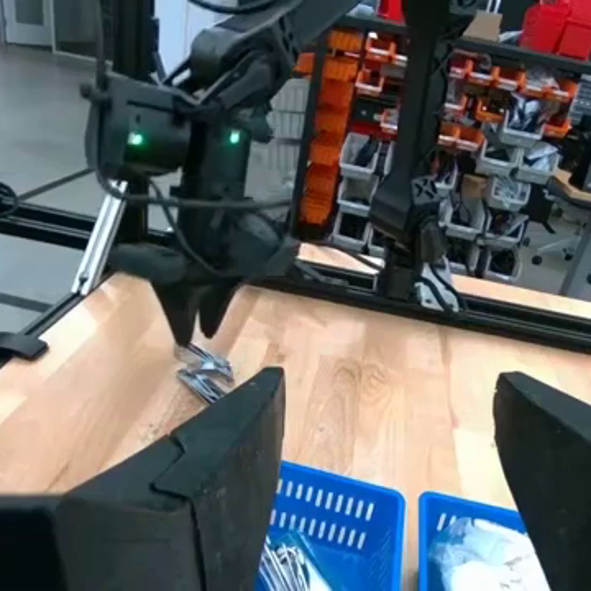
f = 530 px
How much does the wrist need to advance for the fingertips to be even with the blue basket seen at (x=442, y=508)?
18.1 cm
Align with the blue basket seen at (x=442, y=508): left or right?
right
Given the wrist camera frame, should the end effector be moved up or down to point directly at the blue basket seen at (x=442, y=508)?
down
